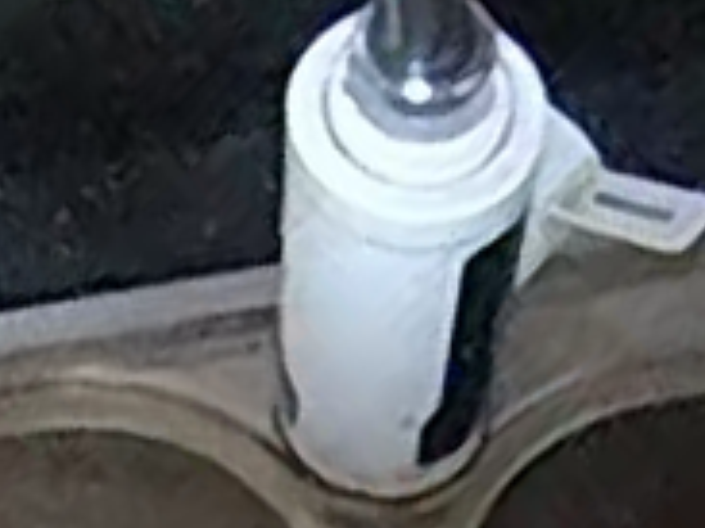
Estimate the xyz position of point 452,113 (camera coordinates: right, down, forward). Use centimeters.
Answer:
(2.4, -3.6, 55.6)

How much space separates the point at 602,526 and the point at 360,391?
0.193 m

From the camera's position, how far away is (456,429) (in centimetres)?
67.5

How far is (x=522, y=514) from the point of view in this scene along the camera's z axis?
82.3 centimetres

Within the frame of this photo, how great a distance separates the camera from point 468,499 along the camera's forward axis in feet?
2.305

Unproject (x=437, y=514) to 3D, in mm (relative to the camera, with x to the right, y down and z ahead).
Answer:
(25, 76, 701)

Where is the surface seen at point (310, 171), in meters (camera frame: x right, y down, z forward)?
(-0.010, -0.023, 0.565)

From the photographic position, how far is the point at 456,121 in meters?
0.558

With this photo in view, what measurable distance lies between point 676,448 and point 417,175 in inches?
11.06

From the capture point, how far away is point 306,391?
0.674 metres

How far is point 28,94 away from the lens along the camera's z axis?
2.431 feet

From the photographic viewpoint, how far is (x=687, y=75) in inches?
31.03

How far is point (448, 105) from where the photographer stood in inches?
21.84

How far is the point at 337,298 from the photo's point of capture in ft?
2.031
